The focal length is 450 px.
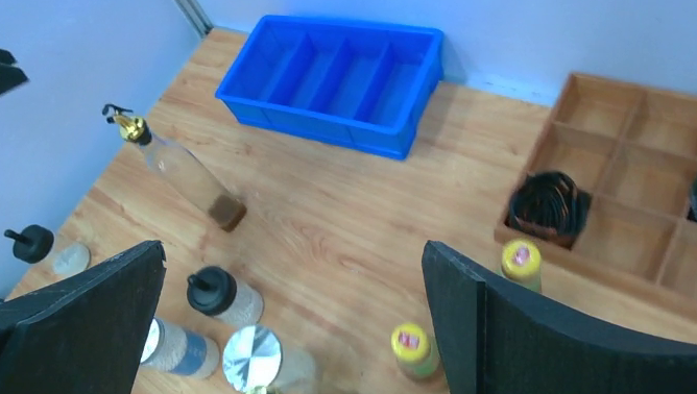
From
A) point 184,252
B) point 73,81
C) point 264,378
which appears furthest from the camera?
point 73,81

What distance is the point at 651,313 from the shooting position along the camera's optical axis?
1.770 feet

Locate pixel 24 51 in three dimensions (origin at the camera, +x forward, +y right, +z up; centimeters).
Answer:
(72.3, -56.3, 25.3)

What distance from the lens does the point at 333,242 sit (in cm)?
67.8

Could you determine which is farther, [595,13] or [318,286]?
[318,286]

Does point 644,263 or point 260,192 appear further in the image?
point 260,192

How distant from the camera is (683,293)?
1.765 feet

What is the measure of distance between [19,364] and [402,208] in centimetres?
61.9

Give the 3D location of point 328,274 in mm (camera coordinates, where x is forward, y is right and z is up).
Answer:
(657, -31, -113)

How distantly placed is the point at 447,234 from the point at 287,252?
0.781ft

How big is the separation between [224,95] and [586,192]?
1.853 ft

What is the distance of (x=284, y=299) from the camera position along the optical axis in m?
0.655

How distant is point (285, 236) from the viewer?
2.309 ft

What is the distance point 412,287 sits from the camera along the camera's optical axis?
0.619 m

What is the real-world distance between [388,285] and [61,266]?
0.571 meters

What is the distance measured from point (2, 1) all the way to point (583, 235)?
936 mm

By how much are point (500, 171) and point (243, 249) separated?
1.335 ft

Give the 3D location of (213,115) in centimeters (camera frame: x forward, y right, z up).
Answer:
(86.8, -26.9, 16.3)

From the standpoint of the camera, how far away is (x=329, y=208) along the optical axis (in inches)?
27.83

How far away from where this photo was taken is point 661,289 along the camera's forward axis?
505 millimetres

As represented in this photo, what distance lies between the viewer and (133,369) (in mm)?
118

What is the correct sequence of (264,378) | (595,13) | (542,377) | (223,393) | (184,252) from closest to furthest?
1. (542,377)
2. (264,378)
3. (595,13)
4. (223,393)
5. (184,252)

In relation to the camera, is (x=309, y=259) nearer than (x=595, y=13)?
No
